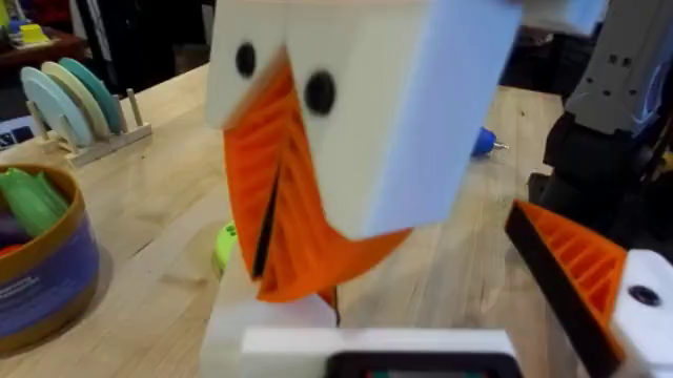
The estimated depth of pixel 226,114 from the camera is 148 millimeters.
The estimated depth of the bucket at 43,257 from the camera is 270 millimeters.
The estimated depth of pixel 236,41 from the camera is 136 millimeters.
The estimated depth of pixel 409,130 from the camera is 87 millimeters.
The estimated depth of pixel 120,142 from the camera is 558 millimeters.
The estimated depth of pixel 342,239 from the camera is 113 millimeters.
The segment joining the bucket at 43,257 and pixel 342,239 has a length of 261 millimeters.
